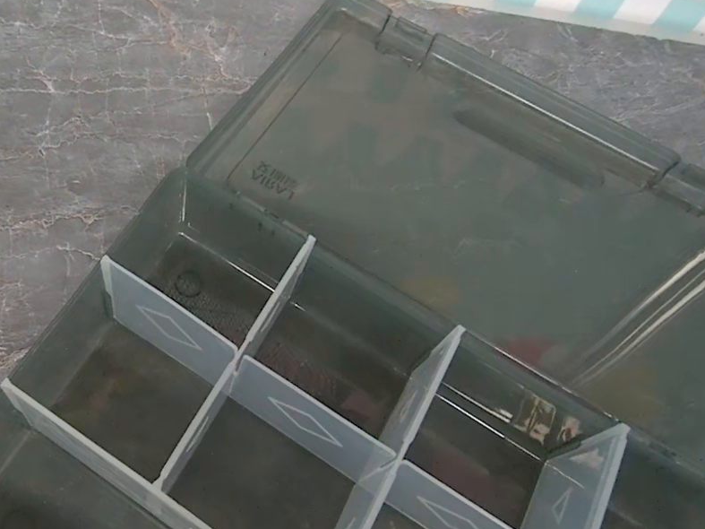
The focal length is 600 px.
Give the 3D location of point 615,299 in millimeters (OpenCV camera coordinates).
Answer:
(138, 21, 386)

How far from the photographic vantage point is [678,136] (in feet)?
1.535

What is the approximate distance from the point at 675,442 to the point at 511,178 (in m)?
0.159

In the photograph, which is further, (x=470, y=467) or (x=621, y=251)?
(x=621, y=251)

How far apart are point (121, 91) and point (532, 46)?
28.3cm

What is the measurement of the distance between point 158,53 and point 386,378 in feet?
0.795

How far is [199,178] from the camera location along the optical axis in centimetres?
29.5

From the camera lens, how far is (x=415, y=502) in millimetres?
271

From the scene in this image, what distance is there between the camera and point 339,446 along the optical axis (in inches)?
10.42

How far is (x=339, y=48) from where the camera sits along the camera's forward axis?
0.422m

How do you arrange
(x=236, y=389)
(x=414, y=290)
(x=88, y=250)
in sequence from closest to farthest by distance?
(x=236, y=389), (x=88, y=250), (x=414, y=290)

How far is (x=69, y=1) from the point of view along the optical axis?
39.0cm

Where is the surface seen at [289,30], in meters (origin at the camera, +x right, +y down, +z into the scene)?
(-0.047, -0.145, 0.428)

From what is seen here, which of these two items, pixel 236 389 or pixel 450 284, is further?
pixel 450 284

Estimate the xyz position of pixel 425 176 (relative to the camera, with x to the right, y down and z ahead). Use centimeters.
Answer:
(3.8, -4.7, 39.2)

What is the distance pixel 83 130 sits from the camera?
34.5cm

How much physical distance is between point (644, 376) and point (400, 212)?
14.9 centimetres

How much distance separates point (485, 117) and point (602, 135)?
0.069m

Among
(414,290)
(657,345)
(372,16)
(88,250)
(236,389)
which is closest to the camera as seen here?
(236,389)

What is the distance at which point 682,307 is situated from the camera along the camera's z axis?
39.6 centimetres

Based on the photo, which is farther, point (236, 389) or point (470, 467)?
point (470, 467)

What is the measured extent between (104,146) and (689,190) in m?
0.352

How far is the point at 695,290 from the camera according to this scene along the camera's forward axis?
0.404m
